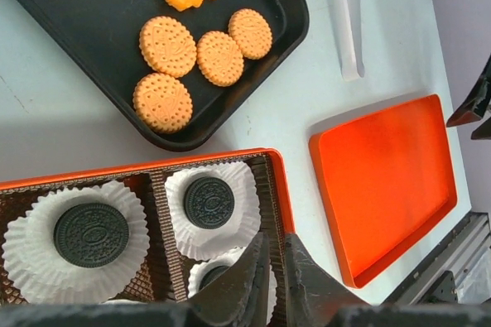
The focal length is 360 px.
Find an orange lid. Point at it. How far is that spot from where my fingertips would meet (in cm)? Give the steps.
Where the fingertips would meet: at (276, 239), depth: about 14.9 cm
Orange lid: at (382, 158), depth: about 50.9 cm
Ahead = object depth - fingertip depth = 50.9 - 14.9 = 36.0 cm
Right of the fingertips: about 14.8 cm
Down from the fingertips: about -7.3 cm
Distance = sqrt(ahead^2 + right^2 + down^2) = sqrt(36.0^2 + 14.8^2 + (-7.3)^2) = 39.6 cm
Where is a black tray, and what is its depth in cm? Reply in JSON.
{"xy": [91, 24], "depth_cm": 26.5}
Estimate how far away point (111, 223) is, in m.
0.257
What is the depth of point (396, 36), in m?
0.543
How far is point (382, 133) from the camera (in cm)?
51.2
